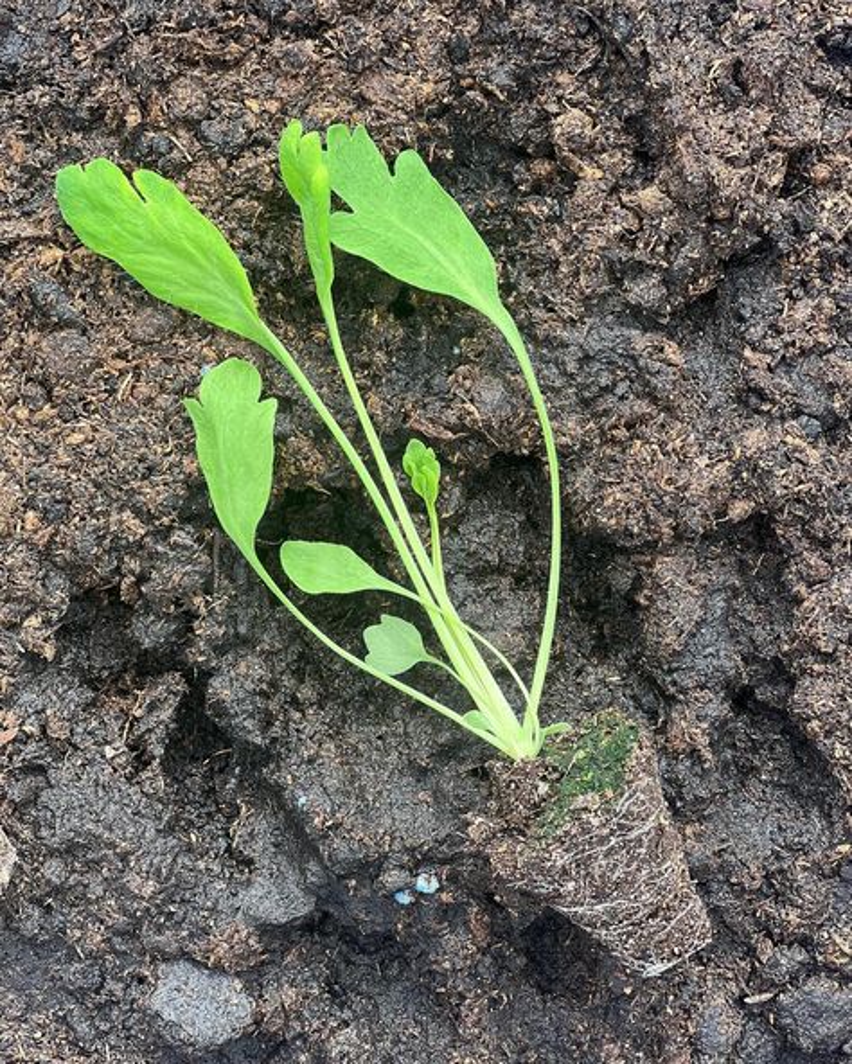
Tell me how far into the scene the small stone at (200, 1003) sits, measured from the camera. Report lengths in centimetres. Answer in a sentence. I'd say 29.0 cm.
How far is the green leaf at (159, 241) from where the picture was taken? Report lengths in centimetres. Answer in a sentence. The camera is 26.6 cm from the green leaf at (159, 241).
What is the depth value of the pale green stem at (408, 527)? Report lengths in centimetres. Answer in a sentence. The pale green stem at (408, 527) sits about 28.2 cm away.
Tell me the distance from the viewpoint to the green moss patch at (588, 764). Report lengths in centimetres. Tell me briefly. Around 27.9 cm.
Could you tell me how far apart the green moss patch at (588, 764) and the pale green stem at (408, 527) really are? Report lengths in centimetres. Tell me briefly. Around 5.0 cm.
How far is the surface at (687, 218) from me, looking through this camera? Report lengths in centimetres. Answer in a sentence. I'd estimate 29.6 cm.
